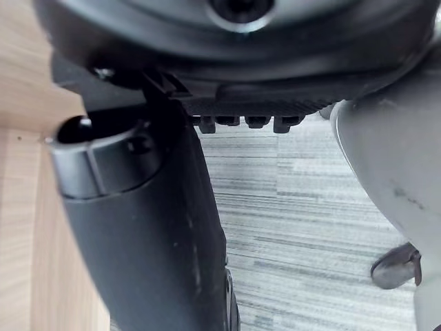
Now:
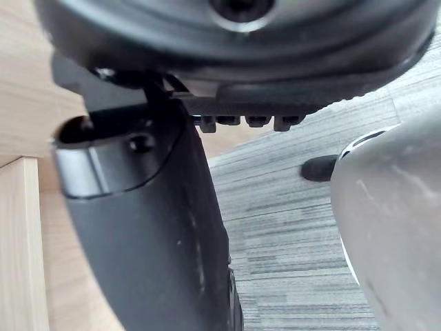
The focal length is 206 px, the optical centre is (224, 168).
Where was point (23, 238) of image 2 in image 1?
out of view
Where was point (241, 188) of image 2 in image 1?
hidden
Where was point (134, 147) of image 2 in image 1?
on the gripper
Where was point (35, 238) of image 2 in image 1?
out of view
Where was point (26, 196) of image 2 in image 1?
out of view
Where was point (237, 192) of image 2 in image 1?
hidden
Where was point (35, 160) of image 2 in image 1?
out of view
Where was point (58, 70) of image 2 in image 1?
on the gripper
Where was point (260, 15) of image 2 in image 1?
on the gripper
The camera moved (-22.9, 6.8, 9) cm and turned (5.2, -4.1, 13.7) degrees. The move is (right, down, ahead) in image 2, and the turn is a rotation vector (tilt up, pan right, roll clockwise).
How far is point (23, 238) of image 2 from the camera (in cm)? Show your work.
In image 1: out of view, so can't triangulate
Estimated depth ~ 23.6 cm
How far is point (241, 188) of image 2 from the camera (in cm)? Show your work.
In image 1: hidden, so can't triangulate
Estimated depth ~ 59.0 cm
